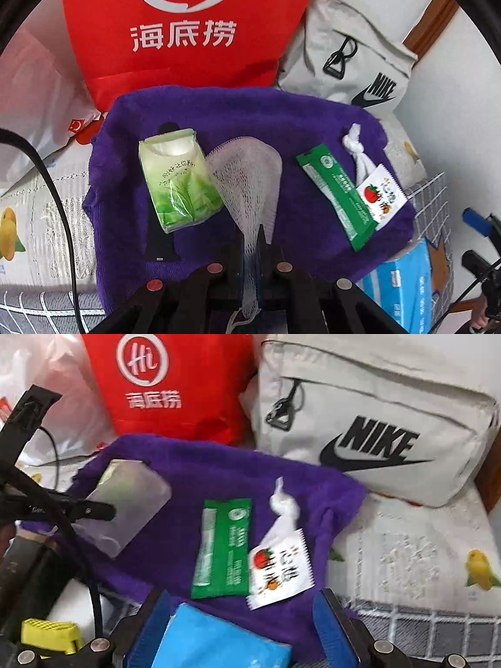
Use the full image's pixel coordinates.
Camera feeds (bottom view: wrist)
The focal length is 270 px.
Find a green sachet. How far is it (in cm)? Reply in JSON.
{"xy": [223, 550], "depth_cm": 27.3}
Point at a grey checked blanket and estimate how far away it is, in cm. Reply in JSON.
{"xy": [433, 654], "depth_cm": 18.0}
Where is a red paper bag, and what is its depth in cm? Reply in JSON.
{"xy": [170, 356], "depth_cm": 27.8}
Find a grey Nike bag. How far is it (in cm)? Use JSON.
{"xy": [366, 414], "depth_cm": 25.9}
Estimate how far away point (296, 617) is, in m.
0.200
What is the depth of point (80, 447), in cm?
39.5
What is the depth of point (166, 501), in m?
0.324
